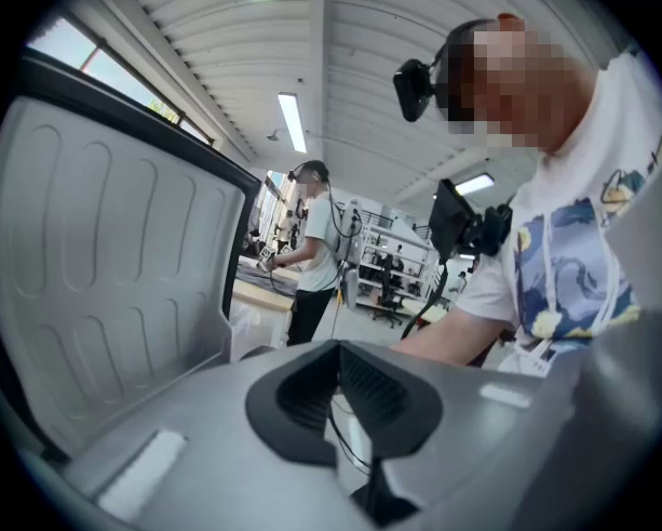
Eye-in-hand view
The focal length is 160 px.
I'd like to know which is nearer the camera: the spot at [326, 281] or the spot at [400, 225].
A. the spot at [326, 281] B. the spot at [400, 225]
A
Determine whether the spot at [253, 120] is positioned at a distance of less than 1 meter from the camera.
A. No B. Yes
A
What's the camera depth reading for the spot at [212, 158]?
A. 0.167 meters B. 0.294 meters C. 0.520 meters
A
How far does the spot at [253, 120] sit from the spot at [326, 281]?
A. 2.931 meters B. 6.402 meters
A
